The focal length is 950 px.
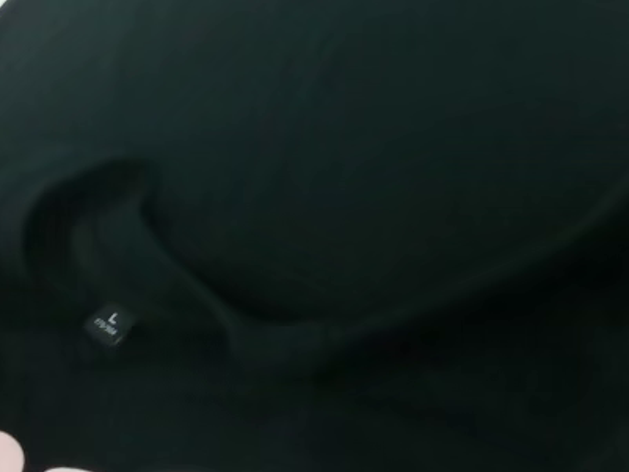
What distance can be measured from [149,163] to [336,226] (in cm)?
11.4

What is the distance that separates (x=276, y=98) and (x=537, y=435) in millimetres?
196

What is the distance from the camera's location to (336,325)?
1.004 ft

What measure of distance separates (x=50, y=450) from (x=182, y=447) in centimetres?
5.5

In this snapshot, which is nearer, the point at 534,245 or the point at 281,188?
the point at 534,245

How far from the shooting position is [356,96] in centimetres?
37.5

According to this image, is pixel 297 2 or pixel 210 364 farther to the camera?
pixel 297 2

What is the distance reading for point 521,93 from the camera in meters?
0.332

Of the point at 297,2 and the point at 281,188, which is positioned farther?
the point at 297,2

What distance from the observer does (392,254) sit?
31.5 centimetres

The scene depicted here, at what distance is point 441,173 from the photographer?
0.326m

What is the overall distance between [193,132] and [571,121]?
17.2cm

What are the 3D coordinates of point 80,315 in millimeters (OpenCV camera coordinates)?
(-90, 31, 374)

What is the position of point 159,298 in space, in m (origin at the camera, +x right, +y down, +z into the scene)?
(-0.057, 0.023, 0.355)

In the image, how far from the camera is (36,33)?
0.550 metres

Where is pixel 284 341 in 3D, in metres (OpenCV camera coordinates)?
(-0.010, 0.034, 0.312)

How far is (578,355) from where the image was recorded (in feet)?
0.873

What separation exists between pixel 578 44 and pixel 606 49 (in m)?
0.012

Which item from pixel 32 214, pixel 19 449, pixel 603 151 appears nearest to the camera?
pixel 603 151

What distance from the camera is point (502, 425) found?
0.870 ft

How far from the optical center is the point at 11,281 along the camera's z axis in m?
0.407

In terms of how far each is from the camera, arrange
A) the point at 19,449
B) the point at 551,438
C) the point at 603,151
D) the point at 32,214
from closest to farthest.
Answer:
the point at 551,438 → the point at 603,151 → the point at 19,449 → the point at 32,214
